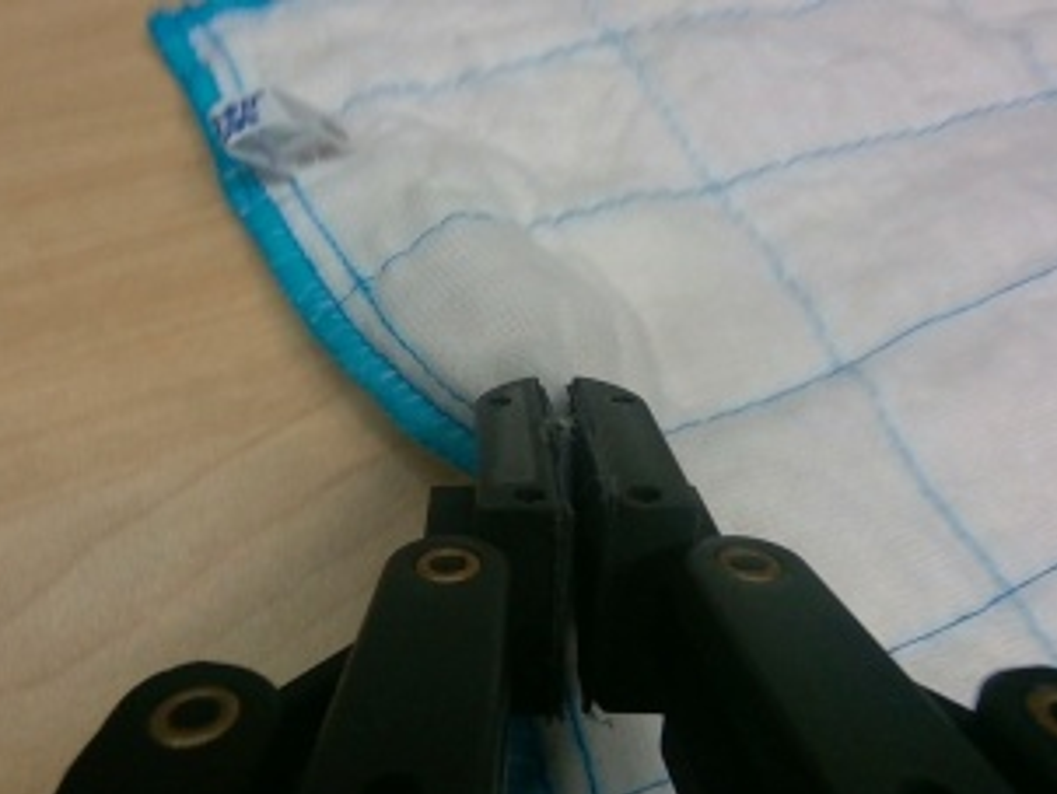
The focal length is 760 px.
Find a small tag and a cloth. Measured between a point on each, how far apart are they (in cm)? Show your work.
Small tag: pixel (278, 134), depth ~ 14.4 cm
Cloth: pixel (834, 218), depth ~ 15.2 cm
Difference in the image plane ~ 11.1 cm
Depth difference = 15.2 - 14.4 = 0.8 cm
Distance = sqrt(difference in the image plane**2 + depth difference**2) = sqrt(11.1**2 + 0.8**2) = 11.1 cm
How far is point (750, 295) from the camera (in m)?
0.142
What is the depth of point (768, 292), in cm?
14.3
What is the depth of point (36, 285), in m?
0.133
